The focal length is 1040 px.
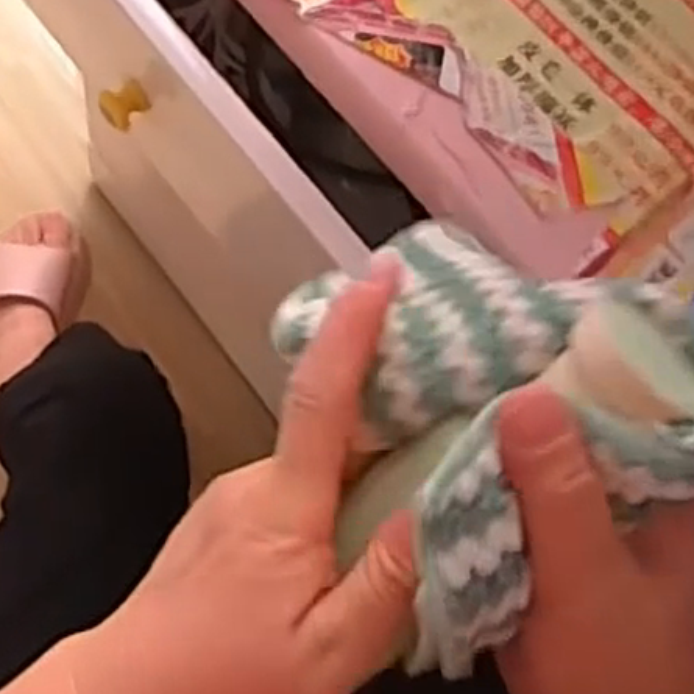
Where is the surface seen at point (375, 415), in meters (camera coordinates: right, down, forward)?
(0.006, 0.017, 0.291)

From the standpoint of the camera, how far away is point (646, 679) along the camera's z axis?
0.287 meters

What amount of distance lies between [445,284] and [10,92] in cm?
92.7

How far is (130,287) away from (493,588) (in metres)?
0.922

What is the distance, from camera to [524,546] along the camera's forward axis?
270 mm

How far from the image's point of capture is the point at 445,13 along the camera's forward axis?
1.388 feet

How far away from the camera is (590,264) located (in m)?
0.411

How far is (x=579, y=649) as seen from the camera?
0.920 ft

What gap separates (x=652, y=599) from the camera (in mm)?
274

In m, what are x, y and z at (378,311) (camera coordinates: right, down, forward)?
(0.007, -0.010, 0.279)

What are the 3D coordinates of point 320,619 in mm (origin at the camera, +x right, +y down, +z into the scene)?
(-8, 66, 276)

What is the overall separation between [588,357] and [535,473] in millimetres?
30

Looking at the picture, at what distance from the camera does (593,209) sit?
417 mm

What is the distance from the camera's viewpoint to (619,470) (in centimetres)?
26.2

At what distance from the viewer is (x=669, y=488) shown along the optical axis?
0.265 meters

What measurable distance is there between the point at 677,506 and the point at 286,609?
9.7cm
